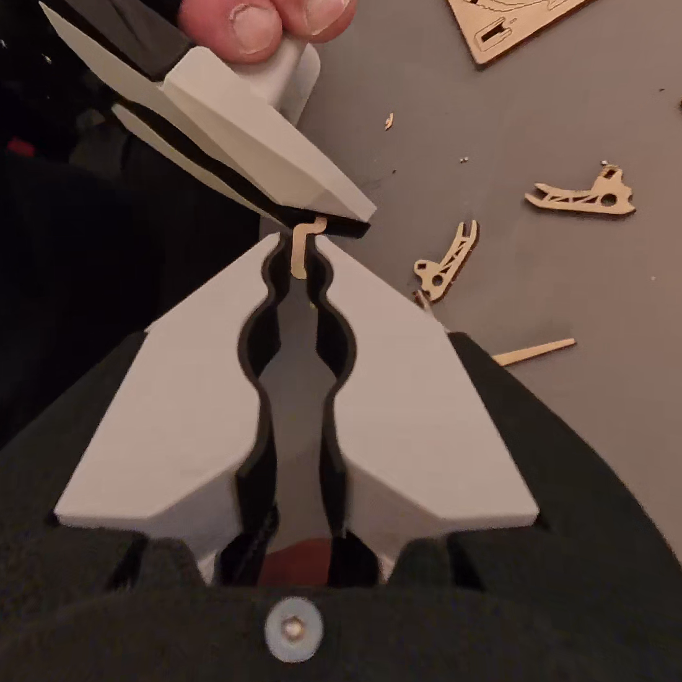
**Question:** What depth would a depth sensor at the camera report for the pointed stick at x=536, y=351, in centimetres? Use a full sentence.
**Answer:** The pointed stick at x=536, y=351 appears at a camera distance of 17.9 cm.

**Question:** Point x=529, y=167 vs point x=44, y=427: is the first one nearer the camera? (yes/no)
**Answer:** No.

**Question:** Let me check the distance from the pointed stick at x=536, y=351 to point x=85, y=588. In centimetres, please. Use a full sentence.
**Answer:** The actual distance between the pointed stick at x=536, y=351 and point x=85, y=588 is close to 15.6 cm.

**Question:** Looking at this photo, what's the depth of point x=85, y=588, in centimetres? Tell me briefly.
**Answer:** The depth of point x=85, y=588 is 5.7 cm.

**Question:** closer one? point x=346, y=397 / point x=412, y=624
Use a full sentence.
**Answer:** Between point x=346, y=397 and point x=412, y=624, the one more in the foreground is point x=412, y=624.

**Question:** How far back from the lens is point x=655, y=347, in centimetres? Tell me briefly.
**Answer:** Point x=655, y=347 has a depth from the camera of 16.5 cm.

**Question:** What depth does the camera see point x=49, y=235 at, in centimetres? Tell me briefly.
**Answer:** The image puts point x=49, y=235 at a depth of 25.0 cm.

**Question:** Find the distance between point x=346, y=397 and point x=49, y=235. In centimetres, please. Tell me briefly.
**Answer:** Point x=346, y=397 and point x=49, y=235 sit about 23.9 cm from each other.

